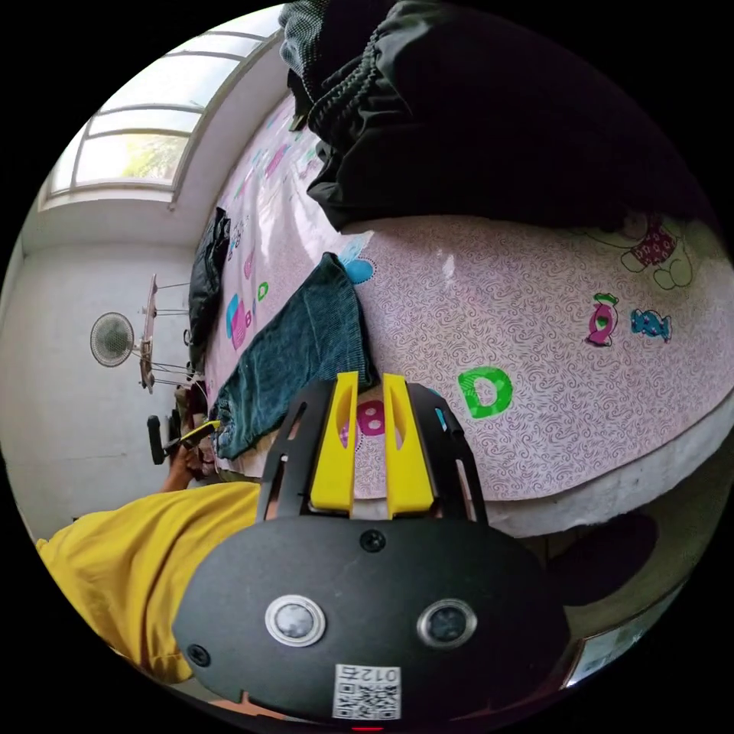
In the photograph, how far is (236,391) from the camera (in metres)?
0.558

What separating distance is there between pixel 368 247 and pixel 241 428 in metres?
0.559

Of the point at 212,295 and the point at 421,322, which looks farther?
the point at 212,295

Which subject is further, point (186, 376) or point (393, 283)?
point (186, 376)

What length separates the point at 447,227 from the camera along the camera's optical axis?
0.190m

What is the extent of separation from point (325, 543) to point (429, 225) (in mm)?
275

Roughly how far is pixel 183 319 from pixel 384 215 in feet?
7.195

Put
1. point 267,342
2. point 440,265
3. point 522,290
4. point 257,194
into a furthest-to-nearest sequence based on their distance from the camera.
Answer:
1. point 257,194
2. point 267,342
3. point 440,265
4. point 522,290

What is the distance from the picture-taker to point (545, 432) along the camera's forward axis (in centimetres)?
13.9

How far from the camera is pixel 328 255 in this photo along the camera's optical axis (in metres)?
0.271

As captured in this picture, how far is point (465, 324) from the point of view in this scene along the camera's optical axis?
18.7 centimetres

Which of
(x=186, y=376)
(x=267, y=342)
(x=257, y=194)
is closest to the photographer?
(x=267, y=342)

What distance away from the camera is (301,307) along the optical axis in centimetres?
31.6

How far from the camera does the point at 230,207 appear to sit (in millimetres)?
868

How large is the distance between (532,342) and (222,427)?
34.28 inches

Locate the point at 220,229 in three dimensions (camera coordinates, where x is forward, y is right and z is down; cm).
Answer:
(78.8, -75.0, -73.3)

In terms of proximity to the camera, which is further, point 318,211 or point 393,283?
point 318,211

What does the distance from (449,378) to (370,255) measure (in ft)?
0.608

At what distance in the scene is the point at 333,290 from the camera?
0.901 feet

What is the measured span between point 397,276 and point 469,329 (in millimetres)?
107

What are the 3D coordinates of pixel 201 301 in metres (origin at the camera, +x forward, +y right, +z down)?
(0.746, -0.734, -0.319)

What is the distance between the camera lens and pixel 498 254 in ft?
0.527

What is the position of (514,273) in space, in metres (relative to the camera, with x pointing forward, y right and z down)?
(0.153, 0.132, -0.090)
